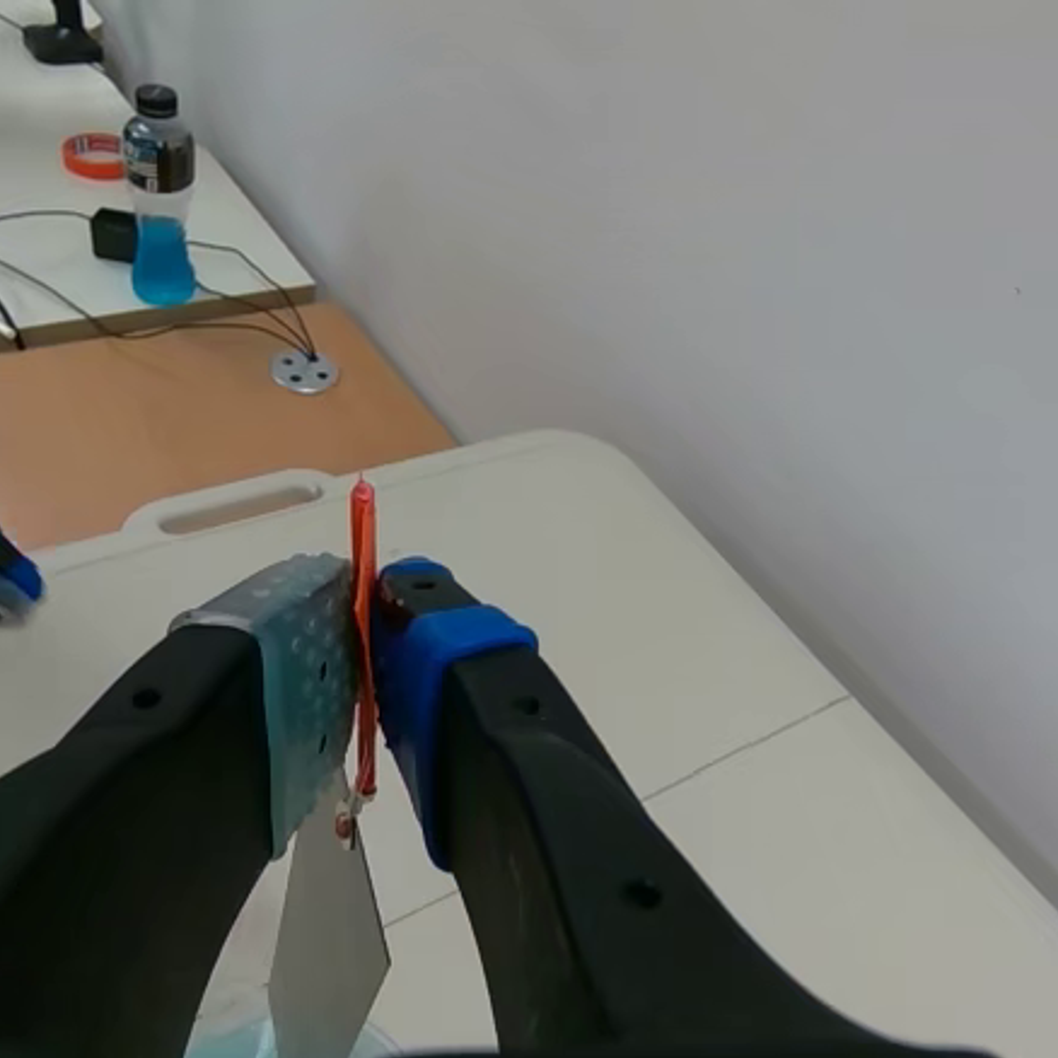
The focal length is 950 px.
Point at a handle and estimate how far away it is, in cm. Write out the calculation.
Position in the image: (283, 489)
Opposite edges: (124, 529), (335, 476)
Span in the image = sqrt((335 - 124)^2 + (529 - 476)^2) = 218 px
Real span ≈ 13.7 cm
Distance = focal length * real span / span in the image = 950 * 13.7 / 218 = 59.7 cm
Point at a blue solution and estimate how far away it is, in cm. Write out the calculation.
Position in the image: (160, 276)
Opposite edges: (164, 218), (164, 305)
Span in the image = 305 - 218 = 87 px
Real span ≈ 9.3 cm
Distance = focal length * real span / span in the image = 950 * 9.3 / 87 = 101.6 cm
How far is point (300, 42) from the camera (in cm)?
103.0
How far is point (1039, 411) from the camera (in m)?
0.514
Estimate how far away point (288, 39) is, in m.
1.053
